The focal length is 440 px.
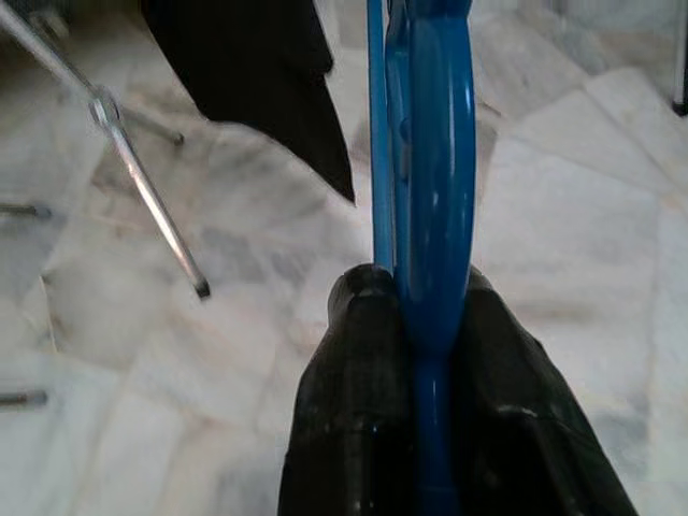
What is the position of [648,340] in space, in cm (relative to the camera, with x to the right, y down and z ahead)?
(51.3, 14.8, 73.7)

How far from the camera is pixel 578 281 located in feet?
2.618

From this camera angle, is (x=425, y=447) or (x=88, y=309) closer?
(x=425, y=447)

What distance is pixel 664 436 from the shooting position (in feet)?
2.152

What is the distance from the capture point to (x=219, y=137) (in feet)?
3.502

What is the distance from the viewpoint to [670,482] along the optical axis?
63.0cm

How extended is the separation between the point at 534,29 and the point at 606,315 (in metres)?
0.772

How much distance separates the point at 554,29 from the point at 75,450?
141.1cm

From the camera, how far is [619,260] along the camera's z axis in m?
0.807

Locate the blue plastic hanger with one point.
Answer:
(420, 161)

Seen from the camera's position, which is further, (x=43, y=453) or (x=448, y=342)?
(x=43, y=453)

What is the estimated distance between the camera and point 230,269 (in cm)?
87.9

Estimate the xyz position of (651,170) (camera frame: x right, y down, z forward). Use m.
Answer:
(0.615, -0.168, 0.875)

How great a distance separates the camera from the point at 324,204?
923 millimetres

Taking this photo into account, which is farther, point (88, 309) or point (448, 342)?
point (88, 309)

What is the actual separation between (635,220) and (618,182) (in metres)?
0.090

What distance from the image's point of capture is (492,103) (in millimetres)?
1009

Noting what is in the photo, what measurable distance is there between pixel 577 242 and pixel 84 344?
97.6 cm
